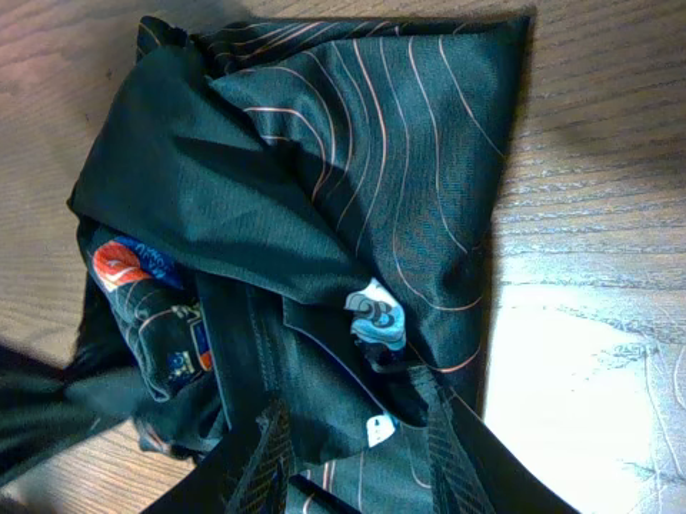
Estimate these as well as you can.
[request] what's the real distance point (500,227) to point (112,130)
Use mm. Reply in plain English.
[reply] That's roughly 170mm.
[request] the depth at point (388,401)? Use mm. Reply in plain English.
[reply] Somewhere near 164mm.
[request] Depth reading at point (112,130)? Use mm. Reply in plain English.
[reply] Depth: 205mm.
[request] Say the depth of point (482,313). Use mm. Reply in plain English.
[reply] Estimated at 183mm.
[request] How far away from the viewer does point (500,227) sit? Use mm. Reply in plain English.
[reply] Close to 173mm.
